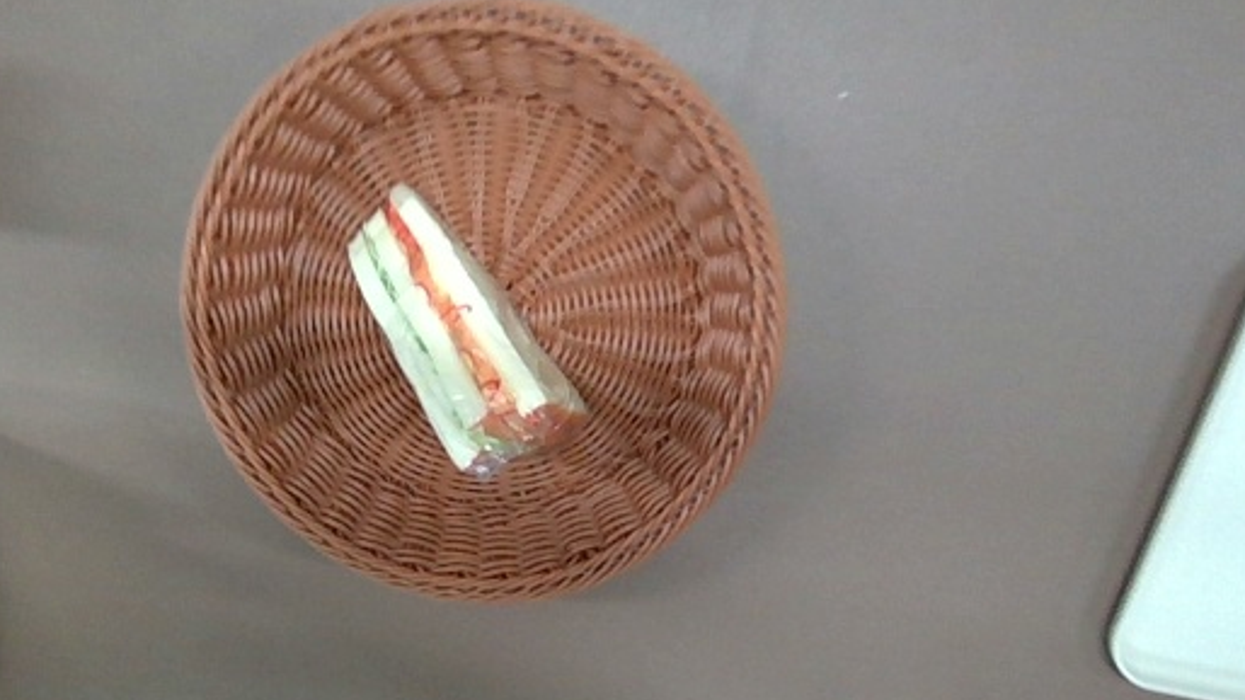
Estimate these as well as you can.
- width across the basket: 291 millimeters
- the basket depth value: 456 millimeters
